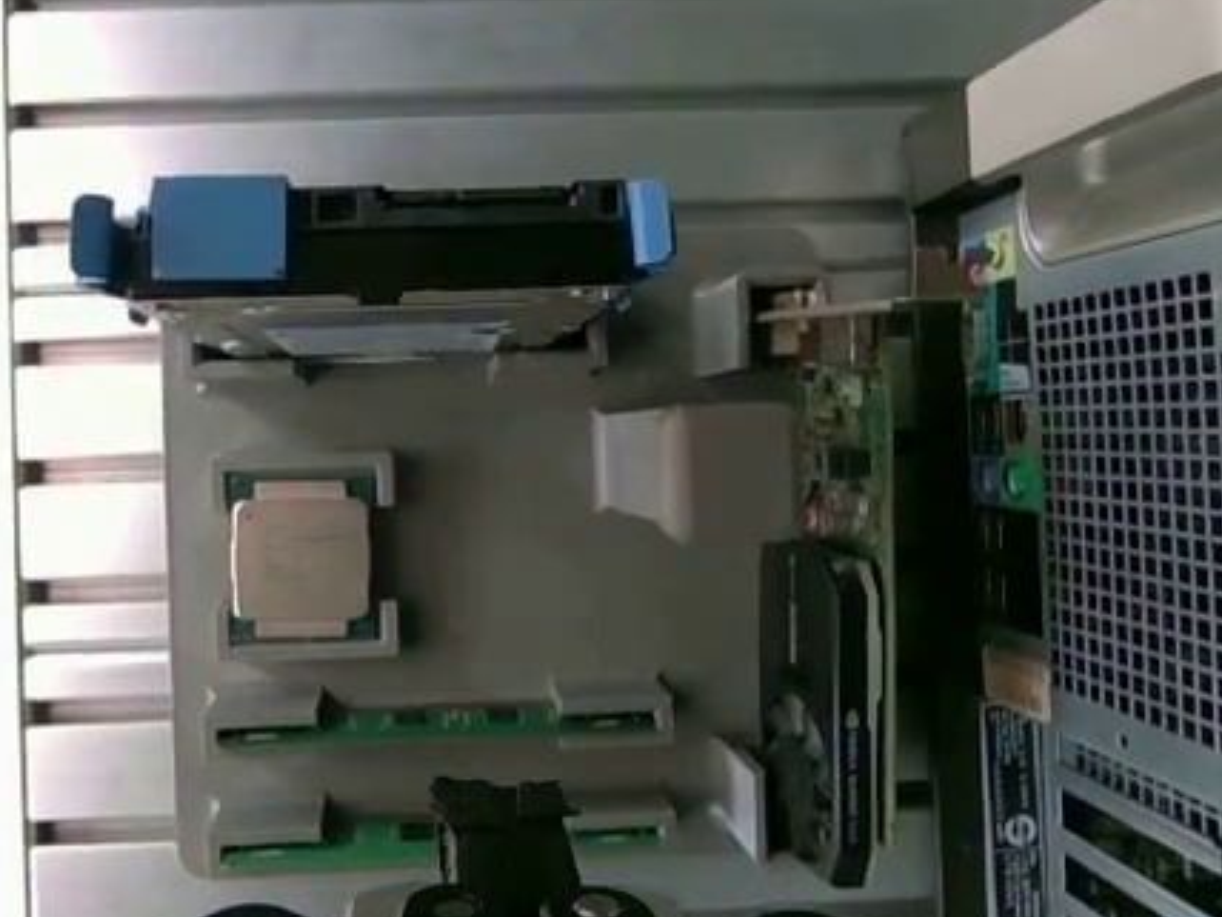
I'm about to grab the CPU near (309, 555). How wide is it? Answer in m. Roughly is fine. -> Around 0.04 m across.
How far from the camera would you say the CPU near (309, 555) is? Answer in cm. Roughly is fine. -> About 35 cm from the camera.
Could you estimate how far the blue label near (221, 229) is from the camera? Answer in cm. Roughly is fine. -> That's 22 cm.
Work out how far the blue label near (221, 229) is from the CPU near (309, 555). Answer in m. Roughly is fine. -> ~0.16 m
